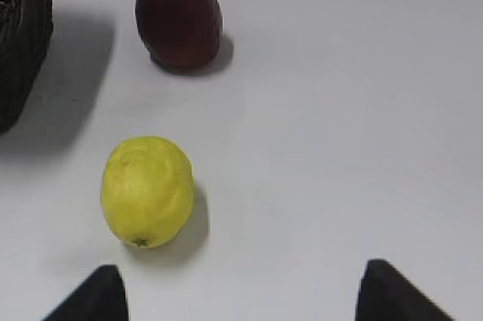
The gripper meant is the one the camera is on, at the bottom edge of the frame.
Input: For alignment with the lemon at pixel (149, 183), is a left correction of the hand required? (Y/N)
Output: Y
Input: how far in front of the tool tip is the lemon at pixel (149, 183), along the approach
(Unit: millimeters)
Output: 205
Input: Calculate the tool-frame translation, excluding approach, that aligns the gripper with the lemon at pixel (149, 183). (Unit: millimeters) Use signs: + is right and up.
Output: -52, -59
